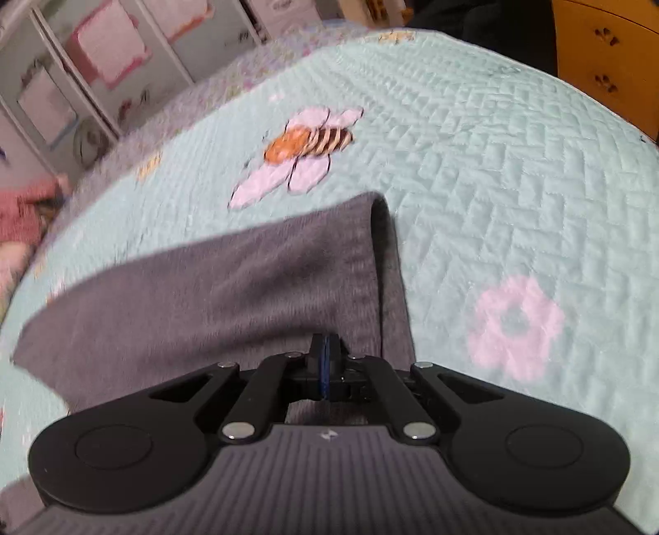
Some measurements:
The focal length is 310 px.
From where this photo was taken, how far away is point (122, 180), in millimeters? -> 588 millimeters
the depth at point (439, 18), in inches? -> 30.6 inches
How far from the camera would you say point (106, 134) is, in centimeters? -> 170.3 centimeters
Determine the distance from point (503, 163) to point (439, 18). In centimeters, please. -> 107.1 centimeters
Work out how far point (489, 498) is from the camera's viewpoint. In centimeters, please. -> 3.5 centimeters
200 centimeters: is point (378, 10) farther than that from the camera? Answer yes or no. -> Yes
